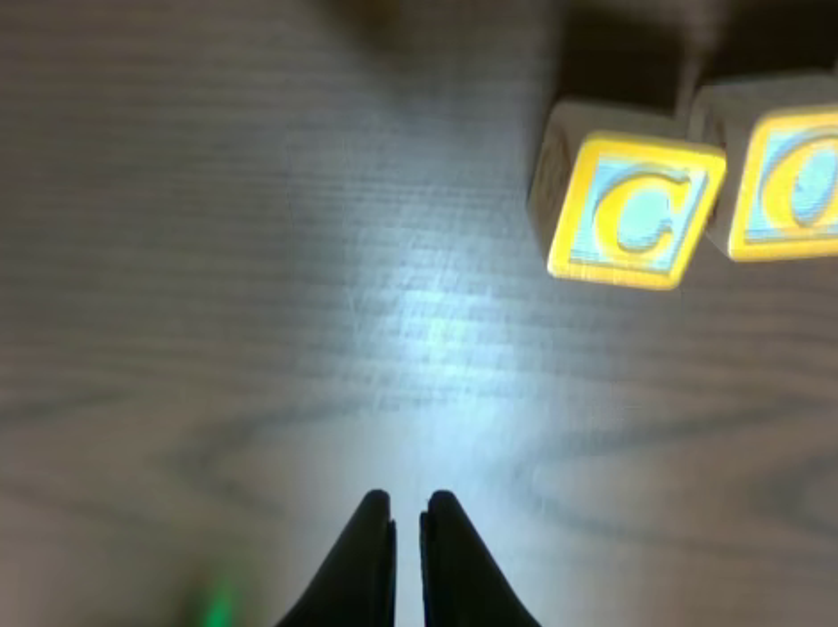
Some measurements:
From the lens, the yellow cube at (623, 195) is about 115 mm away.
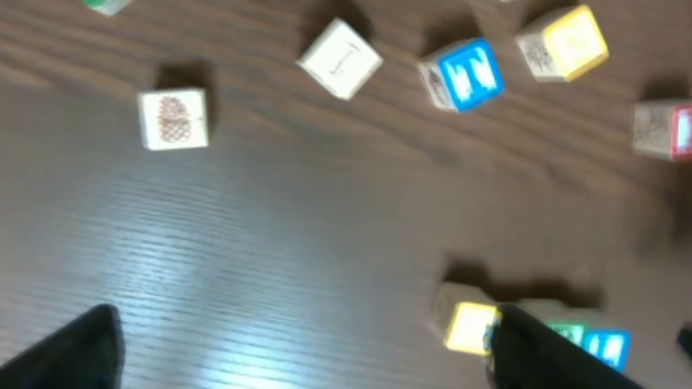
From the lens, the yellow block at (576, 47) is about 271 mm away.
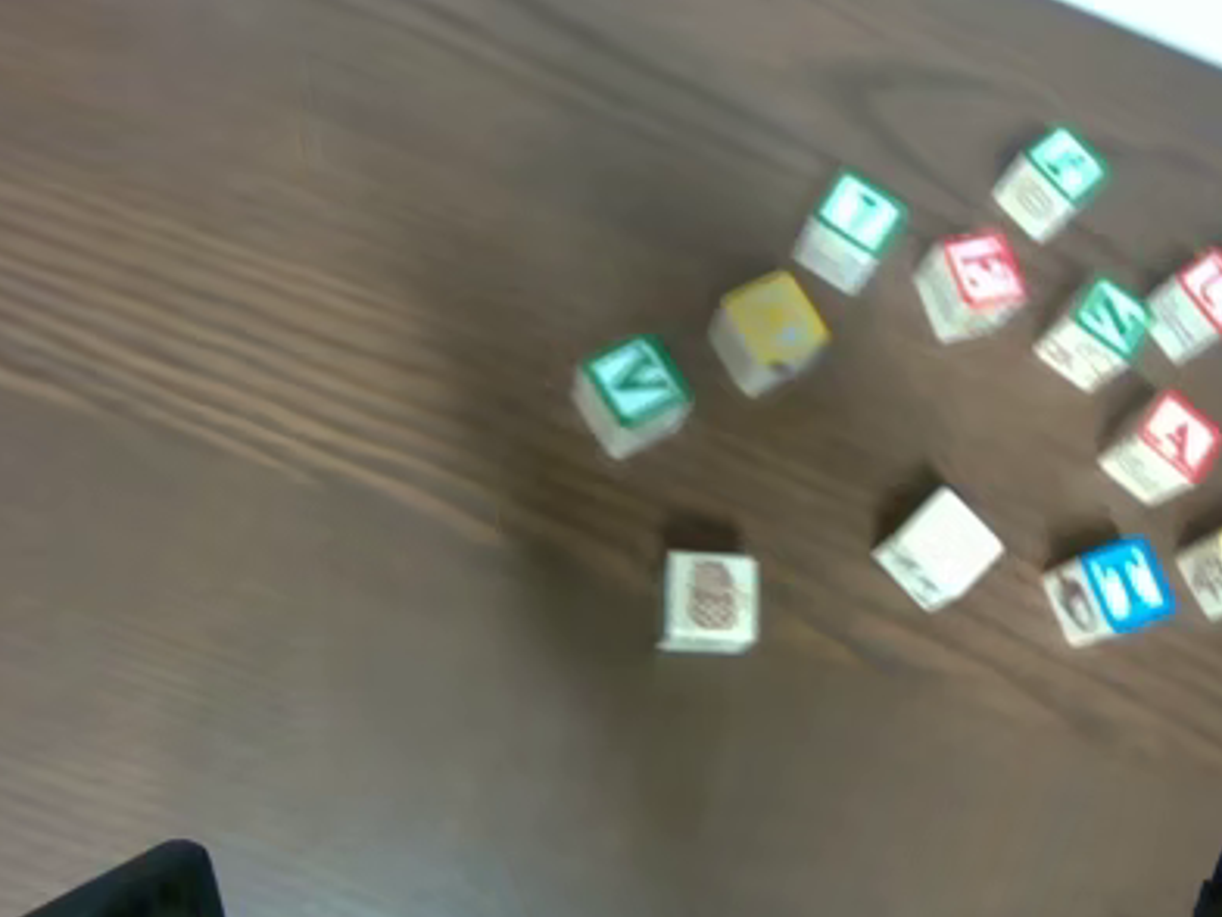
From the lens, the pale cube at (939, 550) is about 372 mm away.
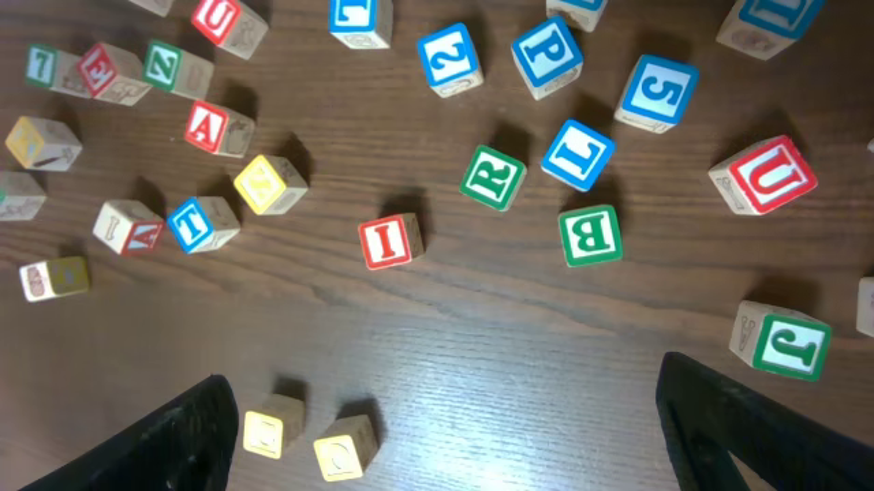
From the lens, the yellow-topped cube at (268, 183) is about 293 mm away.
